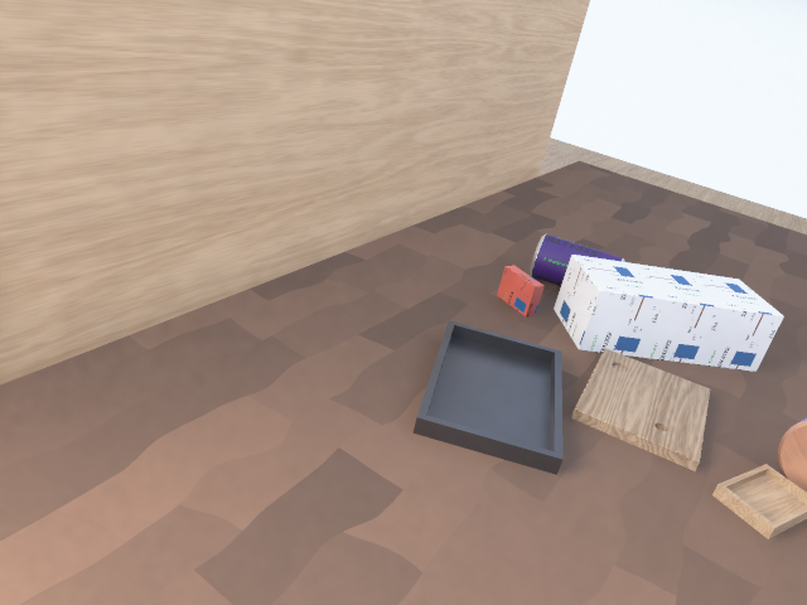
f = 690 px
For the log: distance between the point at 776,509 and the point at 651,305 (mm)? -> 272mm
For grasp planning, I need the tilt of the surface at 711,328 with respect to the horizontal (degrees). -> 90°
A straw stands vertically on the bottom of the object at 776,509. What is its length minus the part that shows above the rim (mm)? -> 8mm
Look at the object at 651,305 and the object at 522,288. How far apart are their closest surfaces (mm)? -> 35mm
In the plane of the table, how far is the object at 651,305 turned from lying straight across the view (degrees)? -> 6°
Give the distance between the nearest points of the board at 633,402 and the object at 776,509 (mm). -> 29mm
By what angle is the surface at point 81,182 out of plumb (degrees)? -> 0°
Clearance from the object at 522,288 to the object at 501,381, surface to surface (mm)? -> 101mm
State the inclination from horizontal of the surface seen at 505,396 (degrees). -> 0°
